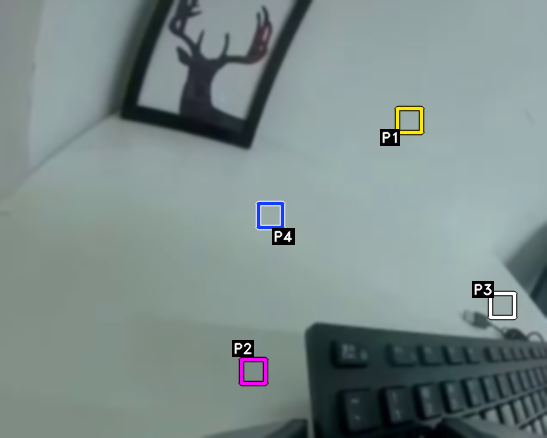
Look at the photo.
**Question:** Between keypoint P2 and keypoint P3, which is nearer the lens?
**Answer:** Keypoint P2.

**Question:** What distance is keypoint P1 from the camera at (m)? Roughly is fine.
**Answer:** 0.37 m.

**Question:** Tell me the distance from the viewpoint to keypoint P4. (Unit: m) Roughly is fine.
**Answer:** 0.24 m.

